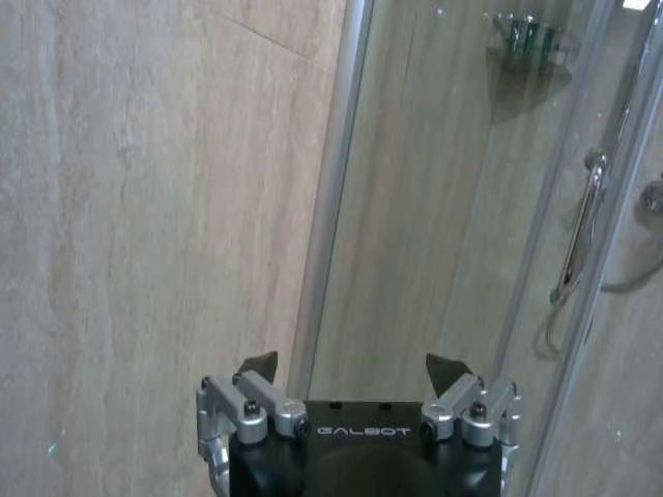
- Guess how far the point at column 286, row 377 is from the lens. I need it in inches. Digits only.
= 28.9
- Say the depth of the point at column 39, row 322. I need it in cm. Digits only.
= 40.9
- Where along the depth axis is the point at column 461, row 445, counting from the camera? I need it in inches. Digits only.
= 4.6
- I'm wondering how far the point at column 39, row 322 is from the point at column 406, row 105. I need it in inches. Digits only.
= 21.1
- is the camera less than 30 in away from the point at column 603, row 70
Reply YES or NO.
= YES
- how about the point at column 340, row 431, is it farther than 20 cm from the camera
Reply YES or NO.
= NO
